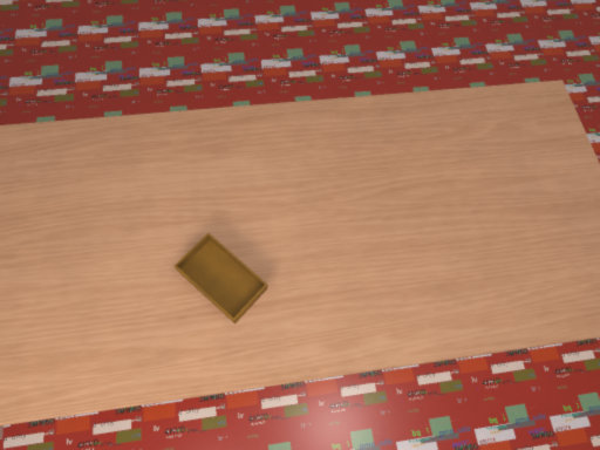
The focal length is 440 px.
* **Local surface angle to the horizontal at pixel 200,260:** 1°
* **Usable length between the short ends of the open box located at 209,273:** 0.124 meters
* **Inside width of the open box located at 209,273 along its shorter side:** 0.070 meters
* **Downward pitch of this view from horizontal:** 68°
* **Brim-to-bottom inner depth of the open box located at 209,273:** 0.023 meters
